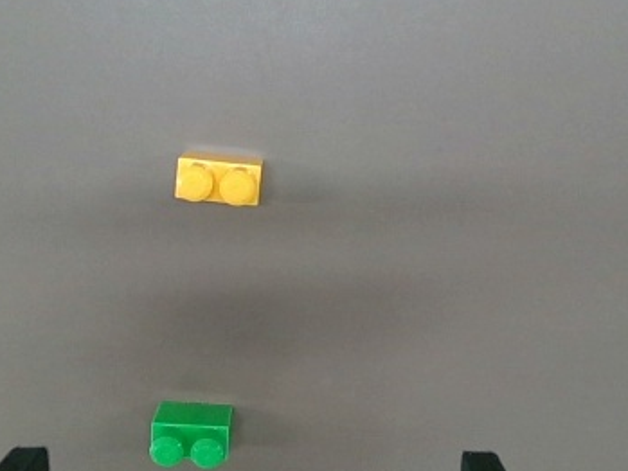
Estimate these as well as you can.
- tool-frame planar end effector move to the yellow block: 5.0 cm left; 4.9 cm up.
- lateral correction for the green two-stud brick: Left.
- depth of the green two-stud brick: 56.3 cm.
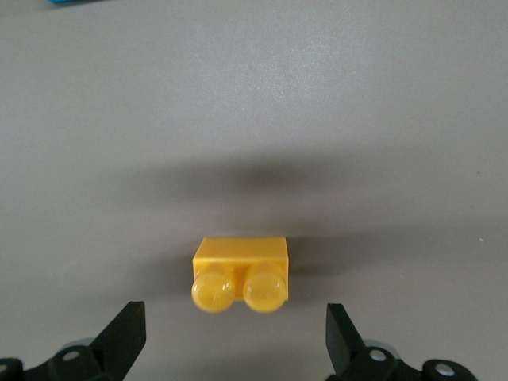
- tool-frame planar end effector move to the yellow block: 0.3 cm left; 1.0 cm up.
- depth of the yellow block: 20.0 cm.
